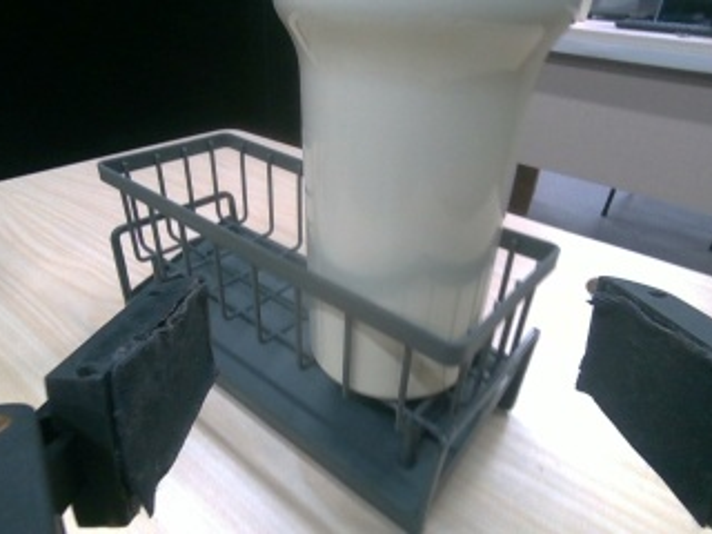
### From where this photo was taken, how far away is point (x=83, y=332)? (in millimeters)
301mm from the camera.

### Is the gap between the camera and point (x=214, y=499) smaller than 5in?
no

